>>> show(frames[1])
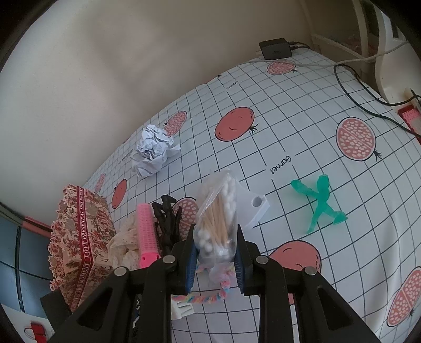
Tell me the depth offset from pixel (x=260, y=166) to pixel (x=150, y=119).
roughly 200 mm
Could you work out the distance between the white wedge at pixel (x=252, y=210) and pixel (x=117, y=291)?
roughly 135 mm
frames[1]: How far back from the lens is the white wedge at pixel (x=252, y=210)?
roughly 155 mm
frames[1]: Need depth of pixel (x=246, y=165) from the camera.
roughly 199 mm
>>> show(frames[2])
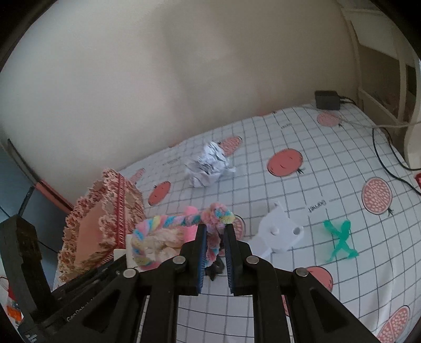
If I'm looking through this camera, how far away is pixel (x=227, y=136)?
roughly 399 mm
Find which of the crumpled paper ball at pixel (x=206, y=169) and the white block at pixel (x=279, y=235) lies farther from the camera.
the crumpled paper ball
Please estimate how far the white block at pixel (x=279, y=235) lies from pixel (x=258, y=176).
roughly 126 mm
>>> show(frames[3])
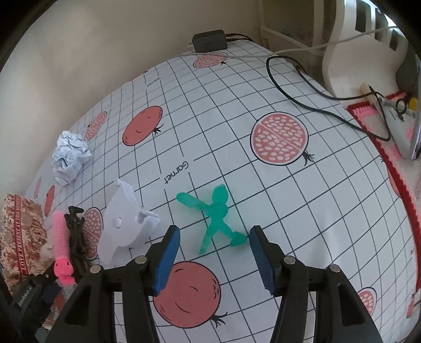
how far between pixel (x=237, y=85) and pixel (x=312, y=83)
roughly 117 mm
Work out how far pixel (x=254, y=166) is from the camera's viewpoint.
roughly 146 mm
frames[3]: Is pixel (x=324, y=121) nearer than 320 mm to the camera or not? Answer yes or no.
yes
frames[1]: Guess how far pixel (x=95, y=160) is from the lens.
roughly 519 mm
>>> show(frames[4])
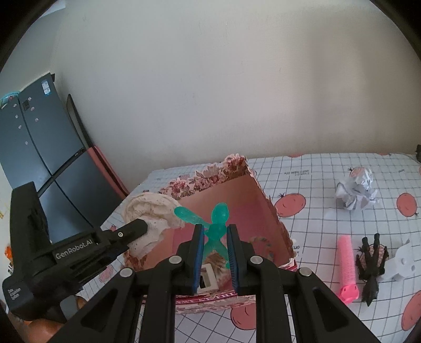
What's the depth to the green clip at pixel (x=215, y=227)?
roughly 123 mm
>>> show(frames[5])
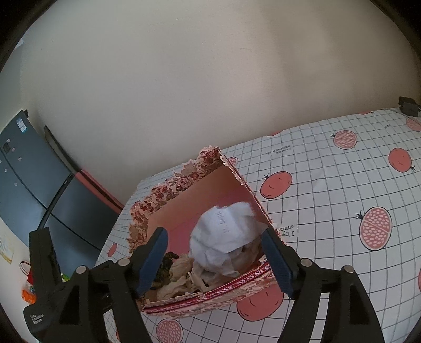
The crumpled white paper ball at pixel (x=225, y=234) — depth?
roughly 154 mm
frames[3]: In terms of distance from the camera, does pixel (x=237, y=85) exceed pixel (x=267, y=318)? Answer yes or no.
yes
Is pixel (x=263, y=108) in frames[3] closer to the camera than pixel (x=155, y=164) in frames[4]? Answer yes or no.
yes
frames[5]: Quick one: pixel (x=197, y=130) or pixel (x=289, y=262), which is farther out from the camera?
pixel (x=197, y=130)
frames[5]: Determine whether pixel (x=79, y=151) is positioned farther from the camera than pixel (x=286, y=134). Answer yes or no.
yes
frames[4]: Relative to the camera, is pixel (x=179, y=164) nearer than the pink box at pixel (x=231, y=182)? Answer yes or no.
no
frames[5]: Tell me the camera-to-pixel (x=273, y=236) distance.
roughly 95 mm
